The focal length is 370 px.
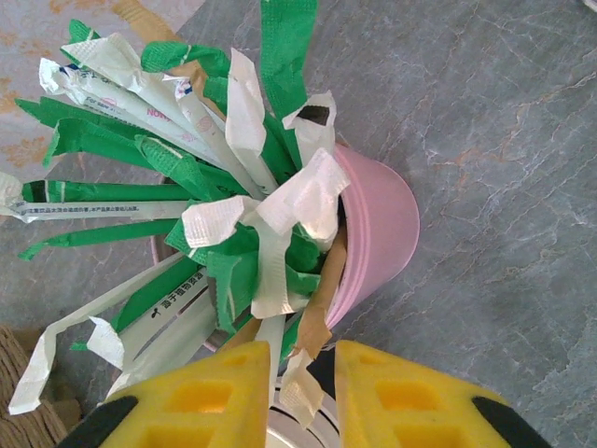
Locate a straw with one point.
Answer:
(273,341)

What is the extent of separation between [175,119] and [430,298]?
0.716 ft

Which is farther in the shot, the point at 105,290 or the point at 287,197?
the point at 105,290

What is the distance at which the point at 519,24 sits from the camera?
0.240m

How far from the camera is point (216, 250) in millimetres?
88

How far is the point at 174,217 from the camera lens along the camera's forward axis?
16.6cm

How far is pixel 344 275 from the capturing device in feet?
0.436

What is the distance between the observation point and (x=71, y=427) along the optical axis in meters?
0.422

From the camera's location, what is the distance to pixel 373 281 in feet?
0.585

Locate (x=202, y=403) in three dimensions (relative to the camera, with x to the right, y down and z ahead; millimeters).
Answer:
(-20, 36, 72)

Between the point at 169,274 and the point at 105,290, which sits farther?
the point at 105,290

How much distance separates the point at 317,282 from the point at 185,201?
3.37 inches

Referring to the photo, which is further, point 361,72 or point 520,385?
point 361,72

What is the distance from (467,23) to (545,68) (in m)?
0.060

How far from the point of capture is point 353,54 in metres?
0.290

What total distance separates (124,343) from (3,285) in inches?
21.13

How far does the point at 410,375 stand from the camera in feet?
0.234

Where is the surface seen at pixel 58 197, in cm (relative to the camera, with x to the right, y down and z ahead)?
(-9.1, -0.9, 13.4)
